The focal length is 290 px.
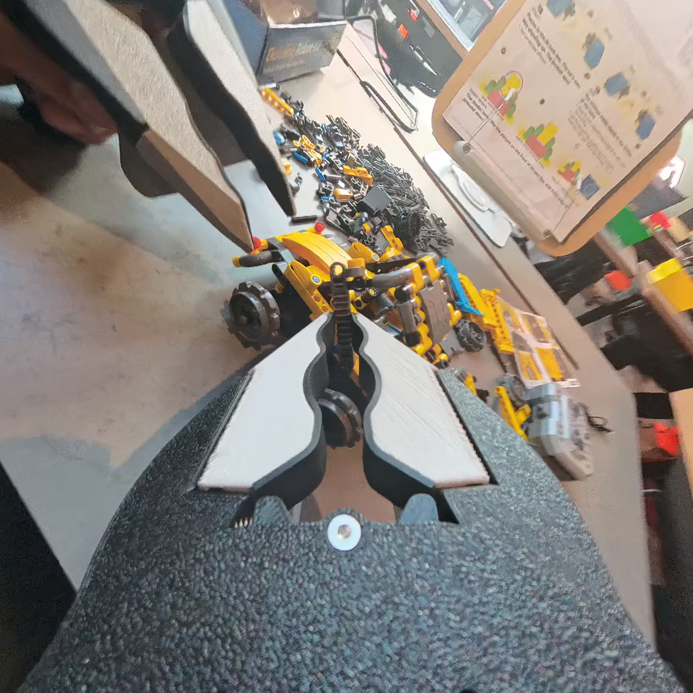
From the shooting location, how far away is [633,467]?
42.7 cm

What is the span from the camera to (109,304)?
0.157 meters

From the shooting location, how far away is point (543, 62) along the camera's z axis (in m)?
0.397

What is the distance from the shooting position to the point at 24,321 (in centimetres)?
13.5

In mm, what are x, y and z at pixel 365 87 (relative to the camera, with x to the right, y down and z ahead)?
(34, -474, 533)

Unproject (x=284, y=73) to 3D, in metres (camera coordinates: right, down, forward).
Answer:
(-0.076, -0.338, 0.360)

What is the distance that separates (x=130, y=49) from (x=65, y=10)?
19 millimetres

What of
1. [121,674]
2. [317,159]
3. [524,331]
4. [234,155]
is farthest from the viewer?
[524,331]

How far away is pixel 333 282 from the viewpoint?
14.2 cm

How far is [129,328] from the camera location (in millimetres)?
157

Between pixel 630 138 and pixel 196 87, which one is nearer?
pixel 196 87

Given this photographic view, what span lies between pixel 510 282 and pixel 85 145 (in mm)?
552

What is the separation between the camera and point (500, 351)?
0.343 m

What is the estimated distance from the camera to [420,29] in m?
1.528

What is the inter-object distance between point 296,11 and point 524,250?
2615 mm

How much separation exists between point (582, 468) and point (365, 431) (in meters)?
0.317

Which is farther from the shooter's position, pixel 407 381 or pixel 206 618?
pixel 407 381

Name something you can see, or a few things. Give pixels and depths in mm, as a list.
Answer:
- dark cogged wheel (255, 315): 174 mm
- black toothed strip (342, 296): 140 mm
